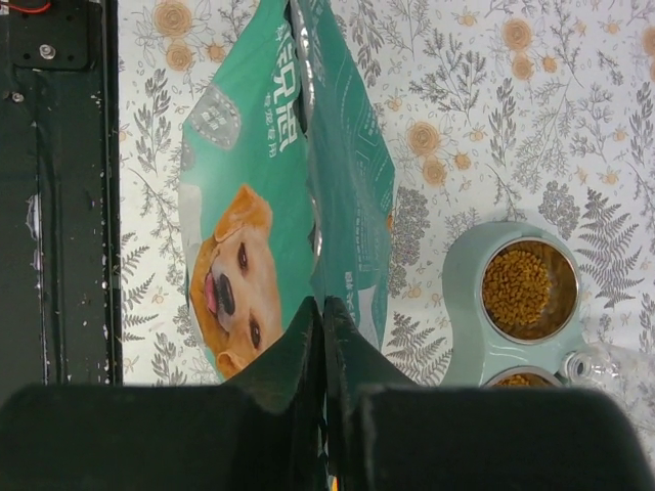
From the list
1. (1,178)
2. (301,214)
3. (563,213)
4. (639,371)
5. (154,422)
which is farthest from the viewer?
(563,213)

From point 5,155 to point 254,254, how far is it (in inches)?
14.53

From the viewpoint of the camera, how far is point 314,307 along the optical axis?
0.129m

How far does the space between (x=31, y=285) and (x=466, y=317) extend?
45.8 centimetres

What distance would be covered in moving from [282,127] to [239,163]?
0.152 feet

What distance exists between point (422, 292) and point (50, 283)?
399 millimetres

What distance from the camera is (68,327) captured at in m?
0.446

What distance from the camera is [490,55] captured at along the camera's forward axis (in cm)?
53.8

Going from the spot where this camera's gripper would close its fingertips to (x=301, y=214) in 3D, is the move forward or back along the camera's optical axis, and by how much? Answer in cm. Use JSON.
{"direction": "forward", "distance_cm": 3.6}

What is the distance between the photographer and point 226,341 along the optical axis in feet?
0.799

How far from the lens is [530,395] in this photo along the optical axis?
33 mm

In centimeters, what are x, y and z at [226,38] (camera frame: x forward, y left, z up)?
(47.8, 10.9, 22.4)

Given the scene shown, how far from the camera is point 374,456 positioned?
0.032m

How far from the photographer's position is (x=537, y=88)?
550 mm

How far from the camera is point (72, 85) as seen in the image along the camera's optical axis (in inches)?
17.62

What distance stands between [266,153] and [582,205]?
0.500m

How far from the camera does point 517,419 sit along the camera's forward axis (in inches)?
1.26

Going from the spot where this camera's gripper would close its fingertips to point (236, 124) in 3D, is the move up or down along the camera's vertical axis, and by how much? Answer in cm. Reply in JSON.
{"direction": "up", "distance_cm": 8.4}

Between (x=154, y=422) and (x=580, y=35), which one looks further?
(x=580, y=35)

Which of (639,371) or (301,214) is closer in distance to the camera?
(301,214)

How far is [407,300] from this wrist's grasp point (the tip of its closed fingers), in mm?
382

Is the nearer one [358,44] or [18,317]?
[18,317]

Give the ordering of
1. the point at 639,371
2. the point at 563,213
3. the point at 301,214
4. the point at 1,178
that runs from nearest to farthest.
the point at 301,214
the point at 1,178
the point at 639,371
the point at 563,213

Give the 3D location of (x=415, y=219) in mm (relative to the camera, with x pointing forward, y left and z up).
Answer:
(518, -102, 30)

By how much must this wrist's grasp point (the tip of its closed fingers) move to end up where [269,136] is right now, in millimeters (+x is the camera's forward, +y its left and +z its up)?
(58, 26, 71)

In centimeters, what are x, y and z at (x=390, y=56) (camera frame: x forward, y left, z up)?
(51.4, -7.3, 21.9)

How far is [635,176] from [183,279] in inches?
22.87
